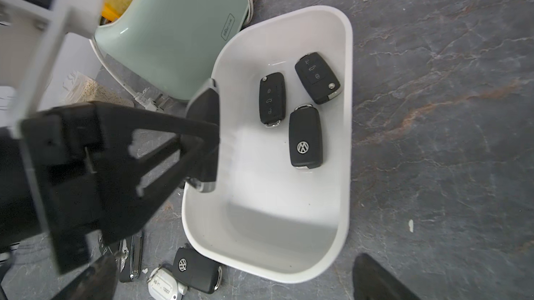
What's the camera depth reading for the storage box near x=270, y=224? Round it.
Answer: 0.26 m
lateral delta fingertips to the boxed key
Round it.
Answer: right by 0.07 m
From the jaws, how far left or right is the storage box? Round it.
Answer: right by 0.04 m
What is the forward (approach-axis) distance from the jaw tips to the boxed key? Round it.
Answer: 0.16 m
